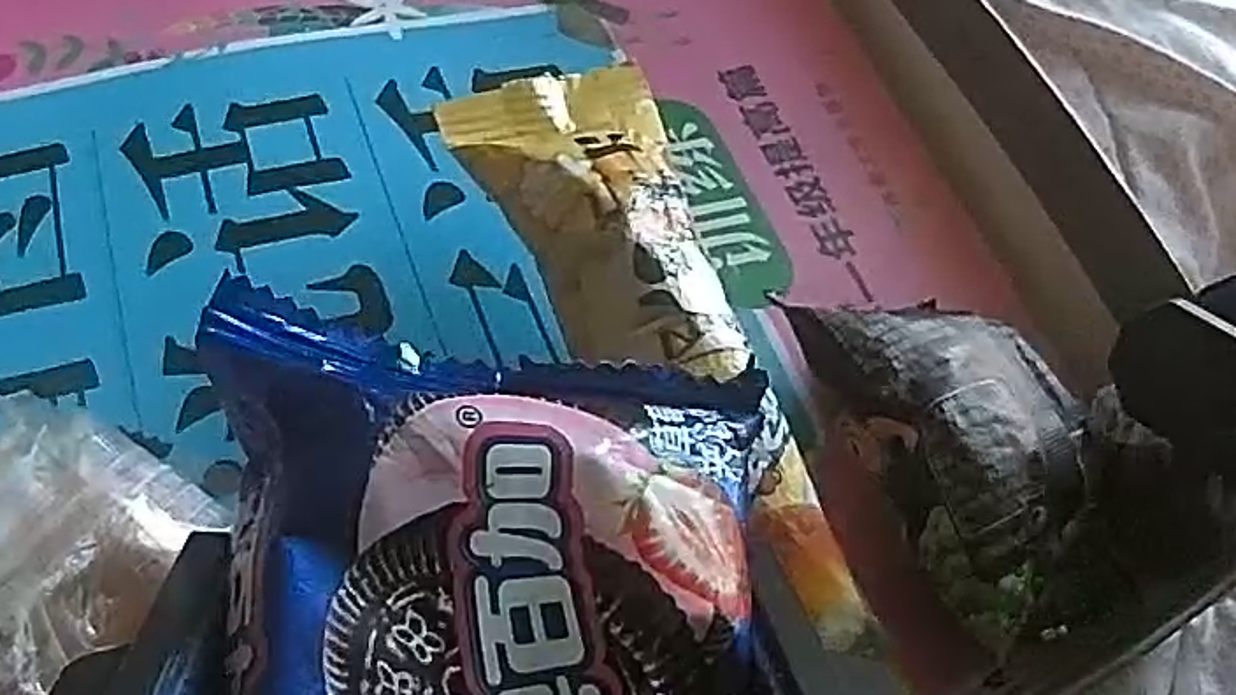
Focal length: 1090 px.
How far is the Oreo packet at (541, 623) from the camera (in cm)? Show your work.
Actual span: about 4.8 cm
Edges: (231, 600), (749, 639)
Apparent span = sqrt((749 - 231)^2 + (639 - 600)^2) = 519 px
Distance = focal length * actual span / apparent span = 1090 * 4.8 / 519 = 10.1 cm
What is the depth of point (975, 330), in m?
0.164
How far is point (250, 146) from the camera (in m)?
0.197
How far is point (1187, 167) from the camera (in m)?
0.234
